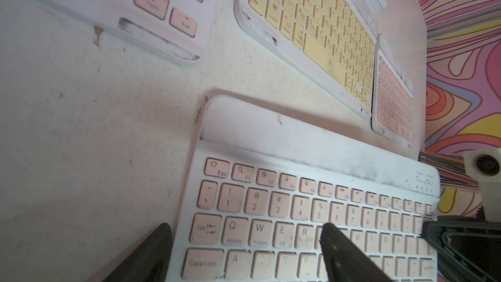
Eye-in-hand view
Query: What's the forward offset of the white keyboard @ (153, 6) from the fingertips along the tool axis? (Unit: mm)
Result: Around 44 mm forward.
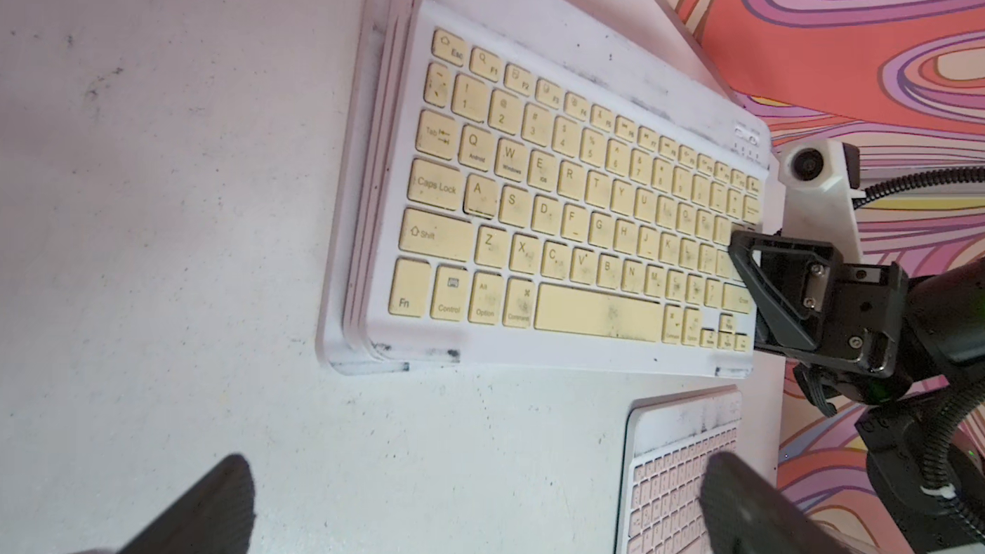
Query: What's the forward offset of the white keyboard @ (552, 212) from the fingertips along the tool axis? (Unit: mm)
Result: Around 129 mm forward.
